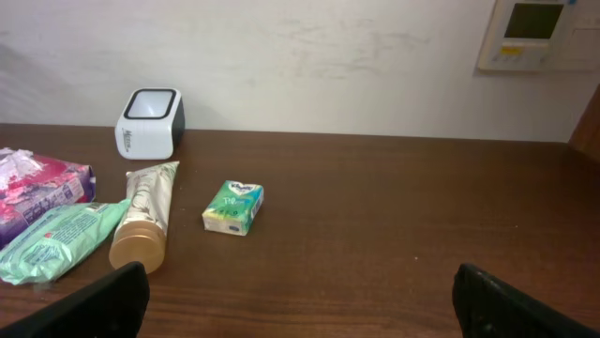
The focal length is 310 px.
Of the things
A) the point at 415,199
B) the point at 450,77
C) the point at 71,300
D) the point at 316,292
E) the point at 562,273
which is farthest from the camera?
the point at 450,77

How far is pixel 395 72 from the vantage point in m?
0.568

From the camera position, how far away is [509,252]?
348mm

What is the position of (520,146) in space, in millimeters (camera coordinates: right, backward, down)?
(454, -612, -42)

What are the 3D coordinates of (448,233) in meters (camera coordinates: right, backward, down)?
(0.187, -0.373, 0.081)

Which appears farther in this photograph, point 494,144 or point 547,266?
point 494,144

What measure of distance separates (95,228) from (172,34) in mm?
380

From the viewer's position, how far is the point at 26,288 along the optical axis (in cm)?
28.5

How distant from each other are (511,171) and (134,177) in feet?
1.944

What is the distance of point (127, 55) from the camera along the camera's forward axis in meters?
0.564

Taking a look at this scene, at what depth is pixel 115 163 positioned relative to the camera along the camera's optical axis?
495mm

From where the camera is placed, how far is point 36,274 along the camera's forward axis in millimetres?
267

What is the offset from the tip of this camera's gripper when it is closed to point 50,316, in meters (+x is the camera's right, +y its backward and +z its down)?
(-0.051, 0.033, -0.004)

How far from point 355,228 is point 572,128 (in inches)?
22.30

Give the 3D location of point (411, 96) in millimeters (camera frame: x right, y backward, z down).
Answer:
(221, -590, -139)

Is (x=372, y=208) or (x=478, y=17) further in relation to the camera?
(x=478, y=17)

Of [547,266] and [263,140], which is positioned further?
[263,140]

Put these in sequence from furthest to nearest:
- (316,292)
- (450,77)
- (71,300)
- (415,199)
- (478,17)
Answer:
(450,77) → (478,17) → (415,199) → (316,292) → (71,300)

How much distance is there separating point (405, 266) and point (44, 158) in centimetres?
44.7

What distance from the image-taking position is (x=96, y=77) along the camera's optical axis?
0.585 metres

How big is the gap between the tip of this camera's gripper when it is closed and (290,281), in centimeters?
22.2

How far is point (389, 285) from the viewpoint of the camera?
0.302 m

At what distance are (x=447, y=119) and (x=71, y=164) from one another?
2.098ft

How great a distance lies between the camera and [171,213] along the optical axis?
0.388 meters

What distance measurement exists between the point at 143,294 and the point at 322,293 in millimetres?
226

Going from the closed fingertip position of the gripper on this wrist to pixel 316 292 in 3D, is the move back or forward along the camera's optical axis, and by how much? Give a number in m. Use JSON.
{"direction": "forward", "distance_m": 0.197}

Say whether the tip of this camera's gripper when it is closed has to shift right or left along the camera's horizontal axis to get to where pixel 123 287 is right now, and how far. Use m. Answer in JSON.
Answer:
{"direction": "left", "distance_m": 0.047}
